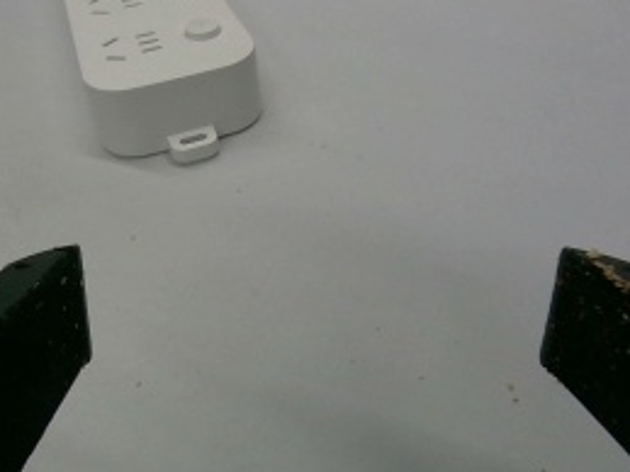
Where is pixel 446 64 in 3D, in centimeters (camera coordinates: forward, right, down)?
(25.7, 6.1, -8.1)

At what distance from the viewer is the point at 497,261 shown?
0.177 m

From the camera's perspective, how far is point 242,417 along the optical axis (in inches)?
5.42

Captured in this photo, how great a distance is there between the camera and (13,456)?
0.223ft

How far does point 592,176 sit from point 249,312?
5.46 inches

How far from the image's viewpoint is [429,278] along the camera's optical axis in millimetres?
171

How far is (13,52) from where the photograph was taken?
0.259m

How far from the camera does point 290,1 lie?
0.302 metres

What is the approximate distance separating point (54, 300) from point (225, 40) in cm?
15.5

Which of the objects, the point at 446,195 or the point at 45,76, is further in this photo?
the point at 45,76

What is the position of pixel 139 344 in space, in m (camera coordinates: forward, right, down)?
(0.151, -0.051, 0.032)

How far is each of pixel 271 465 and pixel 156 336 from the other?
50mm

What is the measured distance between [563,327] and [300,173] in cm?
12.5

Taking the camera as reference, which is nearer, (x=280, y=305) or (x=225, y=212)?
(x=280, y=305)

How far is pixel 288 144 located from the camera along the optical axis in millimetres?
214

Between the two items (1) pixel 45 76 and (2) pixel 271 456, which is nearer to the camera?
(2) pixel 271 456

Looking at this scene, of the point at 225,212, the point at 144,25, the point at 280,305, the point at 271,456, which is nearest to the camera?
the point at 271,456

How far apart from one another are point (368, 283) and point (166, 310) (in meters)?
0.063

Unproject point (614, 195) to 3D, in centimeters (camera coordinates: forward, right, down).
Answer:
(19.9, 10.6, -1.4)

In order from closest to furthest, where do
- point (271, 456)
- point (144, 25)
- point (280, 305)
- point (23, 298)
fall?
point (23, 298), point (271, 456), point (280, 305), point (144, 25)

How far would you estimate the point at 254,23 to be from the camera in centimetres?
28.4

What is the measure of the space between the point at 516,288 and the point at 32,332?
141 millimetres

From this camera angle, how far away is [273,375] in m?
0.146
